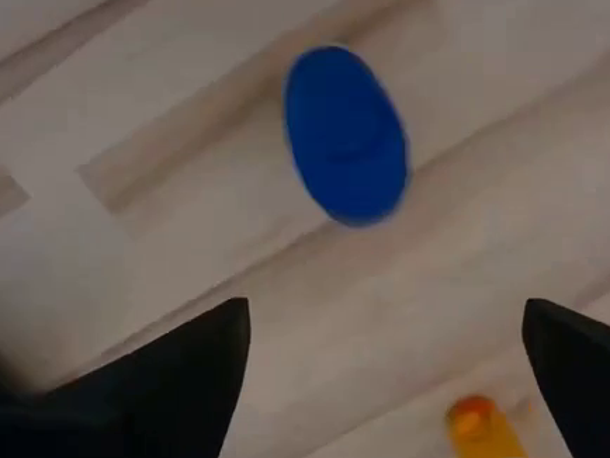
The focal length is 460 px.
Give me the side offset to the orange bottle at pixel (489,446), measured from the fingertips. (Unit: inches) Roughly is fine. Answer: Roughly 3 inches right.
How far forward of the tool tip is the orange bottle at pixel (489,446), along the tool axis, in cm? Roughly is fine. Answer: About 12 centimeters, forward only.
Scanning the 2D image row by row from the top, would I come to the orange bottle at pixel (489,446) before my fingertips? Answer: No.
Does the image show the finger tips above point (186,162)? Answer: No.
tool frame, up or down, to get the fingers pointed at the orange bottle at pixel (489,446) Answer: It's down in the gripper's frame.
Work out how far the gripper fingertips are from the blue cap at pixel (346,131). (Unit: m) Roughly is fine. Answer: 0.07 meters.
